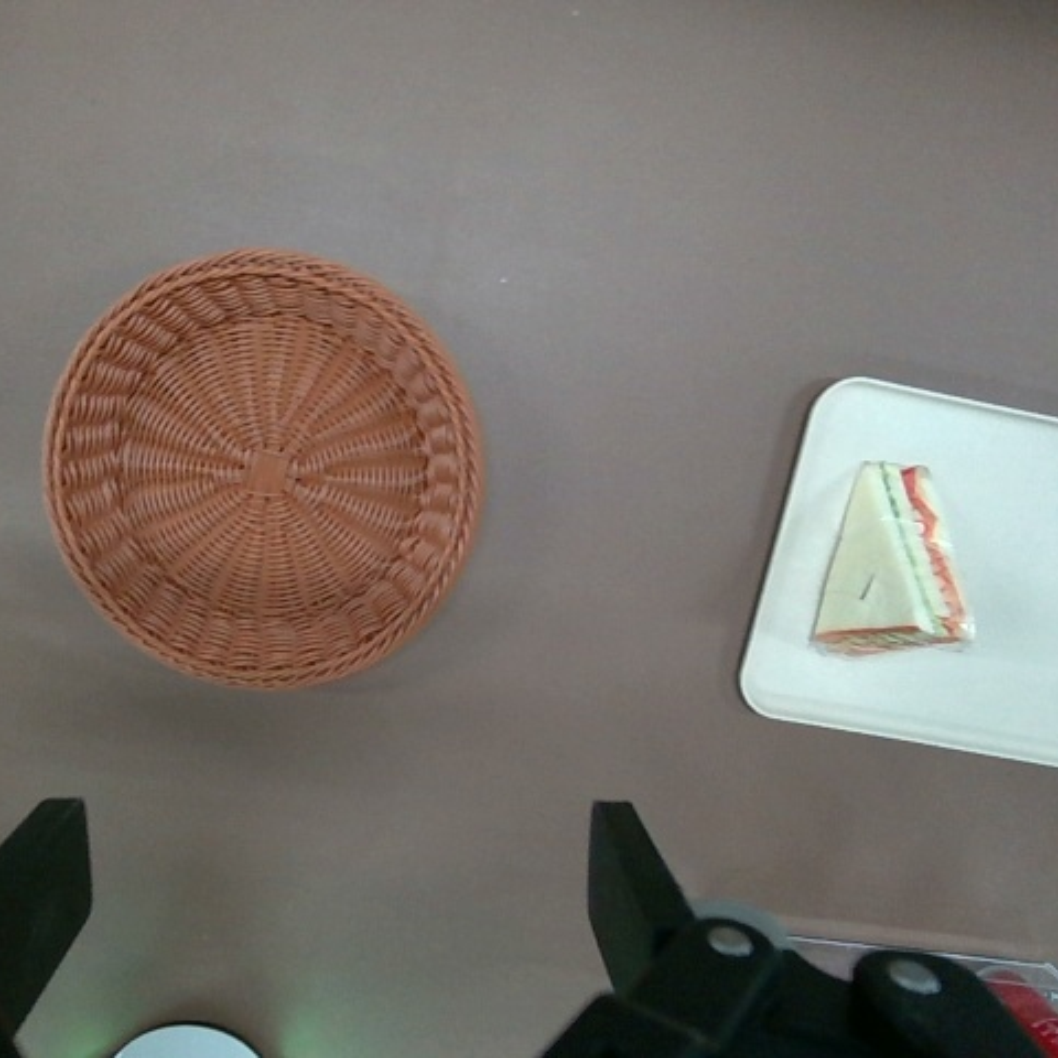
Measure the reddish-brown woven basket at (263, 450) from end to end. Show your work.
Real size ≈ 28.8 cm
Endpoints: (109, 314), (419, 624)
Size in the image = √((419 - 109)² + (624 - 314)²) = 438 px
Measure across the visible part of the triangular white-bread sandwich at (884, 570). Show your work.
Real size ≈ 13.8 cm
Endpoints: (870, 463), (895, 648)
Size in the image = √((895 - 870)² + (648 - 463)²) = 187 px
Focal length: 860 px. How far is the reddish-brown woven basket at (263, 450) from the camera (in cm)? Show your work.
Distance from the camera = focal length × real size / size in the image = 860 × 28.8 / 438 = 56.5 cm
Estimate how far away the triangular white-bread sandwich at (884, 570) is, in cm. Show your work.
Distance from the camera = focal length × real size / size in the image = 860 × 13.8 / 187 = 63.5 cm
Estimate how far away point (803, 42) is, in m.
0.587
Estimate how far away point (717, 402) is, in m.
0.628
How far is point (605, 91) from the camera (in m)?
0.587
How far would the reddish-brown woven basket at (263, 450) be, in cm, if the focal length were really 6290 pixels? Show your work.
Distance from the camera = focal length × real size / size in the image = 6290 × 28.8 / 438 = 413.6 cm
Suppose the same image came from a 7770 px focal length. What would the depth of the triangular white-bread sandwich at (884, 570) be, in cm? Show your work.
Distance from the camera = focal length × real size / size in the image = 7770 × 13.8 / 187 = 573.4 cm
